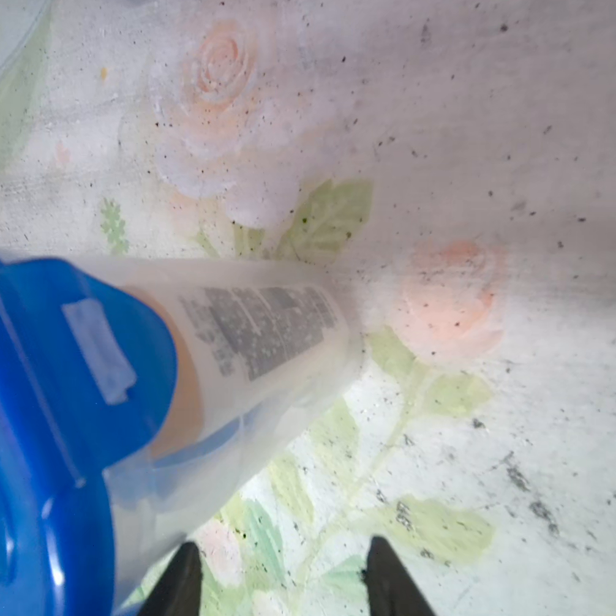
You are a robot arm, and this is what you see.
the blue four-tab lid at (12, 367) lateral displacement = left: 1.7in
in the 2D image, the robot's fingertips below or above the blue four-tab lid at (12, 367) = below
